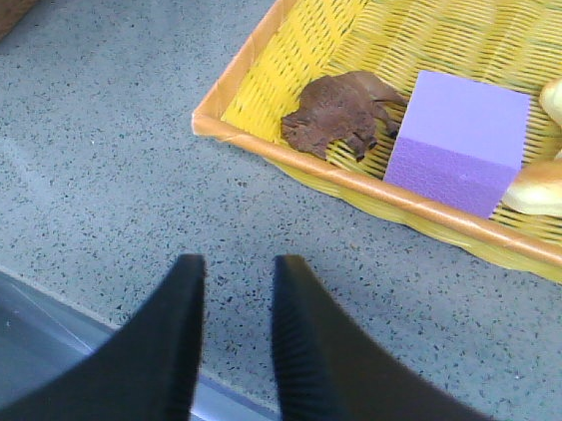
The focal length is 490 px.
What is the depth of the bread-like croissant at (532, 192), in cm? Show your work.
True span ≈ 2.9 cm
Endpoints: (532, 164), (532, 213)
Span in the image = 213 − 164 = 49 px
Depth = focal length × true span ÷ span in the image = 490 × 2.9 ÷ 49 = 29.0 cm
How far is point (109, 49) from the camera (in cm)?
41.5
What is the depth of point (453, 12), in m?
0.406
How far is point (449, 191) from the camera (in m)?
0.271
